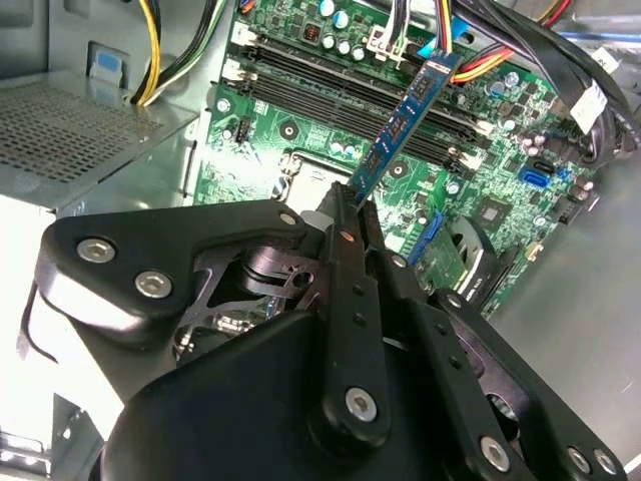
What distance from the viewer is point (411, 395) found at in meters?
0.082

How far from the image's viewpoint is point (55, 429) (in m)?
0.186

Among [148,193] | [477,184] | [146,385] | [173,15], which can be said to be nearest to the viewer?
[146,385]

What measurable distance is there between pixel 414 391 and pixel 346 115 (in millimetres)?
191

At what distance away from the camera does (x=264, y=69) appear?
0.763ft

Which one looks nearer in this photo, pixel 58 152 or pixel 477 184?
pixel 58 152

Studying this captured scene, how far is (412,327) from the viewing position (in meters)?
0.098

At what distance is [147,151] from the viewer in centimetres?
19.1

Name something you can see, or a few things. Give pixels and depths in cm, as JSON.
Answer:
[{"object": "ram", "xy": [405, 111], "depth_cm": 15.8}]

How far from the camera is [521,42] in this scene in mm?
162

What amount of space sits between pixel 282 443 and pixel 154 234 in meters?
0.050

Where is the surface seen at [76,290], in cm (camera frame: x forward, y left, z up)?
(6.7, 4.1, -0.9)

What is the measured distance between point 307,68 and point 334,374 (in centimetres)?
19.8

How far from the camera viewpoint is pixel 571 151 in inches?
8.57

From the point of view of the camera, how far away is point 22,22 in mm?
220

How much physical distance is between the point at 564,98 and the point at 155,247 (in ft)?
0.570

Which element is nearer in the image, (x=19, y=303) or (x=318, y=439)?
(x=318, y=439)

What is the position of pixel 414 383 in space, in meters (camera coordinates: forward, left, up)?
(0.086, -0.021, -0.032)
